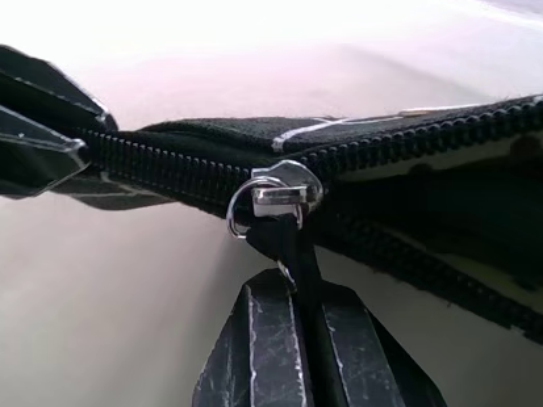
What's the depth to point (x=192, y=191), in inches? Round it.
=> Depth: 4 inches.
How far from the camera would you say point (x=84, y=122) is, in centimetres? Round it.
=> 11 centimetres.
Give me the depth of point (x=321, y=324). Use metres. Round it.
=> 0.07 metres or so.
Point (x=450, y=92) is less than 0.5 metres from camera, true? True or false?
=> True
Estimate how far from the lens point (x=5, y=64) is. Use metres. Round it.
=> Around 0.11 metres.
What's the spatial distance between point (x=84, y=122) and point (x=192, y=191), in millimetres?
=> Roughly 37 millimetres in a straight line.
